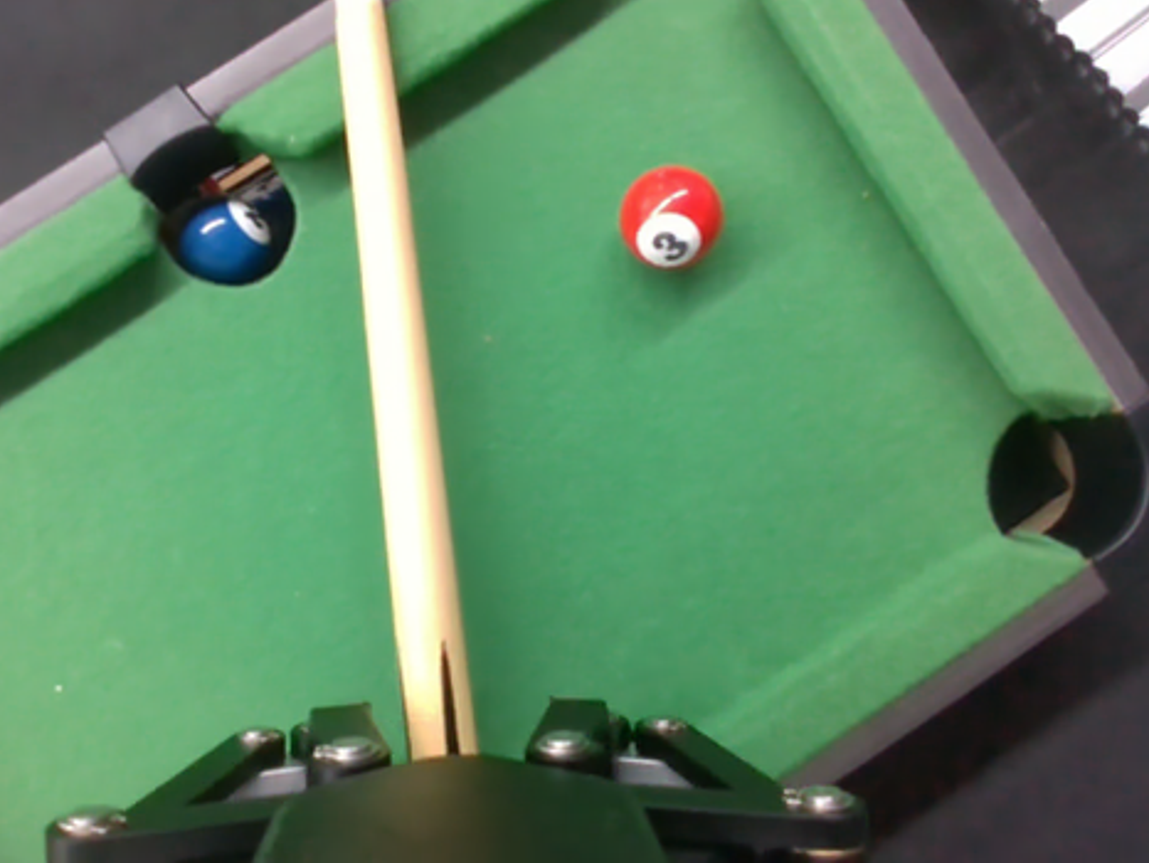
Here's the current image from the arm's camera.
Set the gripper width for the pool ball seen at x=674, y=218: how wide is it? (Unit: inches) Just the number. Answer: 0.9
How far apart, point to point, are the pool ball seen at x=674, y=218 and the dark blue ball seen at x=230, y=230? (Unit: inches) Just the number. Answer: 4.5
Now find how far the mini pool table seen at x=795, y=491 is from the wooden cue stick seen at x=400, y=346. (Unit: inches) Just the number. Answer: 4.4
